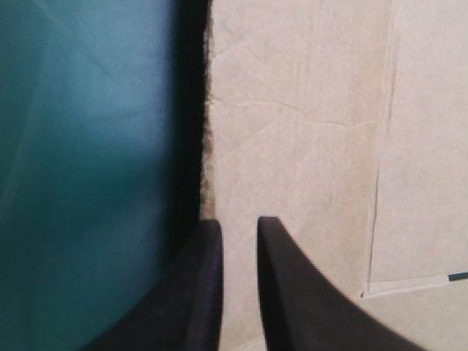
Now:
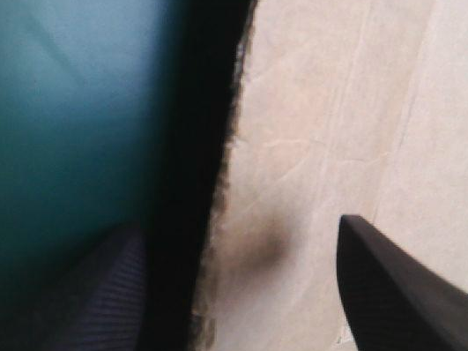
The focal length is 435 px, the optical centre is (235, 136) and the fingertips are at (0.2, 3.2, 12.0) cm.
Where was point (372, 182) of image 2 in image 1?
[359, 145]
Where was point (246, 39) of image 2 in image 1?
[208, 28]
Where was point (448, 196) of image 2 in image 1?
[456, 163]
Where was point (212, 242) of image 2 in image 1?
[206, 175]
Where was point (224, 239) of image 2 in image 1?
[215, 173]
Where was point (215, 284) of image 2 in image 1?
[213, 207]
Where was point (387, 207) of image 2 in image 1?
[389, 172]
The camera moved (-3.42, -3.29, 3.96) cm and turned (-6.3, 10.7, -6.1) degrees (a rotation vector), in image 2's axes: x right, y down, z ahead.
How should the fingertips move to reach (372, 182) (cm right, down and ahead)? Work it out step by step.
Match in image 1: (359, 145)
Lens distortion: small
With the camera's turn undone = (359, 145) rotated by (6.3, -10.7, 6.1) degrees = (276, 106)
Disparity in x = 276 - 372 = -96 px
Pixels from centre = 276 - 235 = 41 px
Depth = (focal length * move right - pixels from centre * move ahead) / disparity = (435 * (-3.42) - 41 * 3.96) / (-96) = (-1487.7 - 162.36) / (-96) = -1650.06 / (-96) = 17.2 cm
Right of the camera = (x - centre x) * depth / focal length = (372 - 235) * 17.2 / 435 = 5.4 cm
Down from the camera = (y - centre y) * depth / focal length = (182 - 136) * 17.2 / 435 = 1.8 cm
From the fingertips = (right, down, depth) - fingertips = (5.4, 1.8, 17.2) - (0.2, 3.2, 12.0) = (5.2, -1.4, 5.2) cm
Between the fingers? no
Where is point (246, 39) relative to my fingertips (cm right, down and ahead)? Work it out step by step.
Match in image 1: (208, 28)
Lens distortion: small
With the camera's turn undone = (208, 28) rotated by (6.3, -10.7, 6.1) degrees = (137, -35)
Disparity in x = 137 - 246 = -109 px
Pixels from centre = 137 - 235 = -98 px
Depth = (focal length * move right - pixels from centre * move ahead) / disparity = (435 * (-3.42) - (-98) * 3.96) / (-109) = (-1487.7 - (-388.08)) / (-109) = -1099.62 / (-109) = 10.1 cm
Right of the camera = (x - centre x) * depth / focal length = (246 - 235) * 10.1 / 435 = 0.3 cm
Down from the camera = (y - centre y) * depth / focal length = (39 - 136) * 10.1 / 435 = -2.3 cm
From the fingertips = (right, down, depth) - fingertips = (0.3, -2.3, 10.1) - (0.2, 3.2, 12.0) = (0.1, -5.5, -1.9) cm
Between the fingers? no
